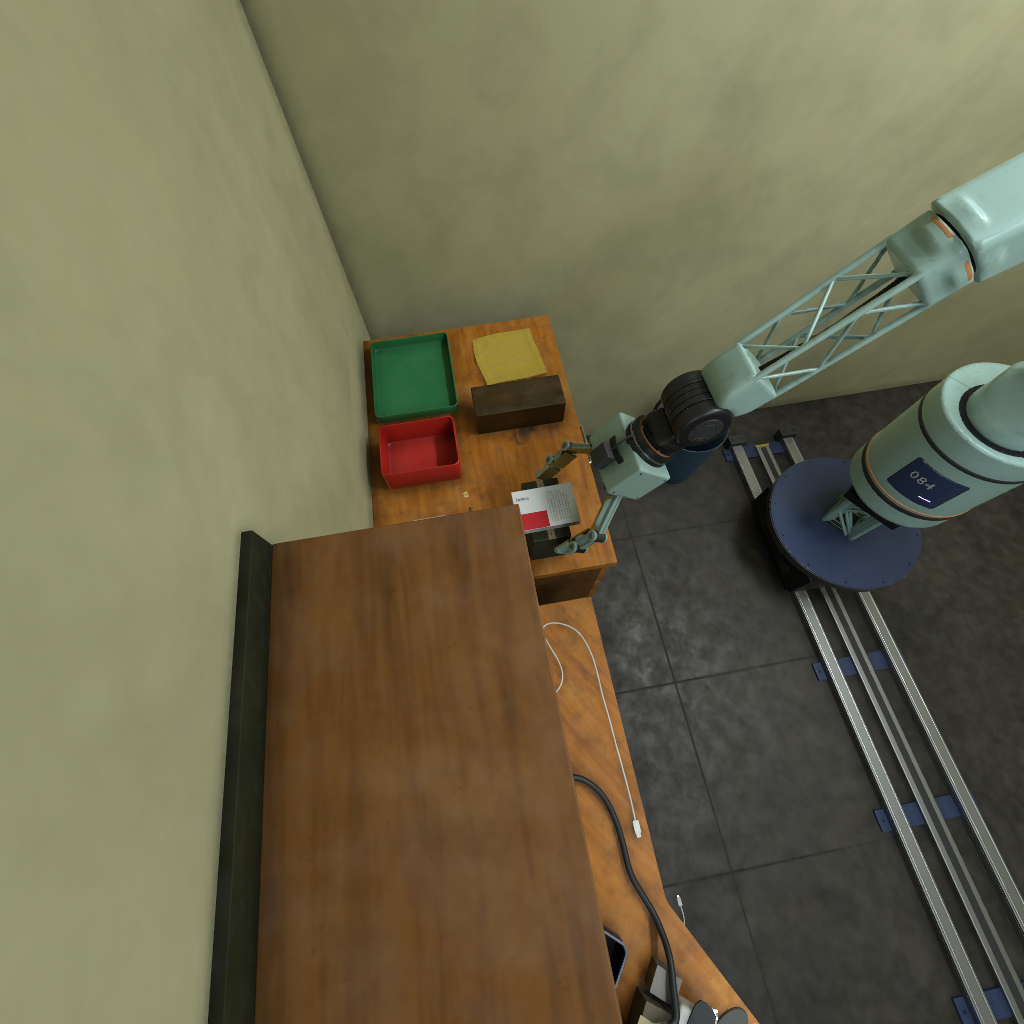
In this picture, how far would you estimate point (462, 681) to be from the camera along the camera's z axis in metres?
0.456

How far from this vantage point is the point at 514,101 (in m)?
0.925

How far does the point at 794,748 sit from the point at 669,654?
477 millimetres

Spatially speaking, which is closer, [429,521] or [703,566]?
[429,521]

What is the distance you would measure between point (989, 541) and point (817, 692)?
981mm

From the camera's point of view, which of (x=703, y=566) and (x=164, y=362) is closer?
(x=164, y=362)

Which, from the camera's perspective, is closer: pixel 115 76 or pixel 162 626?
pixel 162 626

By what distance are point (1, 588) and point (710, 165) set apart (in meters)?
1.408

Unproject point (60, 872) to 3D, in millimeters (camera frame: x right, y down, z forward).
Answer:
(-235, 187, 246)

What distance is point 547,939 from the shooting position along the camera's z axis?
1.230 ft

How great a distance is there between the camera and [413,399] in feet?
3.867

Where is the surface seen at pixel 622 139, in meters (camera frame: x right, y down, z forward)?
(0.238, -0.803, 1.020)

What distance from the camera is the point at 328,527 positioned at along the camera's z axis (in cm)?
75.0

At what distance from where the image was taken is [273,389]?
0.623 metres

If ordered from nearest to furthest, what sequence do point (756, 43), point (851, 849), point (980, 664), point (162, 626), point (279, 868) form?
point (162, 626) → point (279, 868) → point (756, 43) → point (851, 849) → point (980, 664)

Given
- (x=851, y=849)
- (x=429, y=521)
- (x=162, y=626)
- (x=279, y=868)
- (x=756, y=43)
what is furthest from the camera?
(x=851, y=849)

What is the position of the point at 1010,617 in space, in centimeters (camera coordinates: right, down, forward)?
(182.0, 38.5, 172.8)

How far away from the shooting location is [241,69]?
2.296 ft

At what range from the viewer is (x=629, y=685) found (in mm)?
1653

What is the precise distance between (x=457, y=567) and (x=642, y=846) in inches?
26.91

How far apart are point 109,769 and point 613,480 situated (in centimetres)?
67.4

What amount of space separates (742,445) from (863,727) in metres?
1.101

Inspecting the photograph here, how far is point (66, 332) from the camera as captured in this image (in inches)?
12.06
